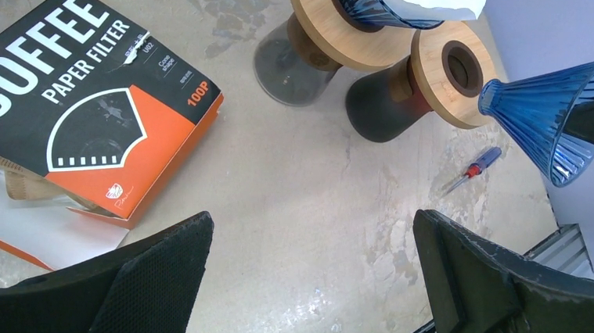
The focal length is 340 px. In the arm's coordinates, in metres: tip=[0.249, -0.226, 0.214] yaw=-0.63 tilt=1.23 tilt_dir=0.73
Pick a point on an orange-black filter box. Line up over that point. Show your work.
Orange-black filter box: pixel (109, 105)
Going straight down, the gripper lands at: (215, 244)
Error right in the image ~ -0.099 m
Error up in the image ~ 0.088 m
Image right, in the arm's axes = (cos(yaw), sin(yaw)) = (cos(-0.63), sin(-0.63)) = (0.808, -0.589)
Image up, in the arm's axes = (-sin(yaw), cos(yaw)) = (0.589, 0.808)
Move = error right * image right + error up * image up = -0.099 * (0.808, -0.589) + 0.088 * (0.589, 0.808) = (-0.028, 0.129) m
New position = tip + move = (0.249, -0.226) + (-0.028, 0.129) = (0.221, -0.097) m
Length of the move = sqrt((-0.028)**2 + 0.129**2) = 0.132 m
Lined up already (within 0.02 m)? 0.132 >= 0.02, so no
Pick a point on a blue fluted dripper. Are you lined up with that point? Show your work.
Blue fluted dripper: pixel (528, 104)
Going straight down, the gripper lands at: (215, 244)
Error right in the image ~ 0.163 m
Error up in the image ~ 0.094 m
Image right, in the arm's axes = (cos(yaw), sin(yaw)) = (cos(-0.63), sin(-0.63)) = (0.808, -0.589)
Image up, in the arm's axes = (-sin(yaw), cos(yaw)) = (0.589, 0.808)
Move = error right * image right + error up * image up = 0.163 * (0.808, -0.589) + 0.094 * (0.589, 0.808) = (0.187, -0.020) m
New position = tip + move = (0.249, -0.226) + (0.187, -0.020) = (0.436, -0.246) m
Length of the move = sqrt(0.187**2 + (-0.020)**2) = 0.188 m
Lined up (within 0.02 m)? 0.188 >= 0.02, so no
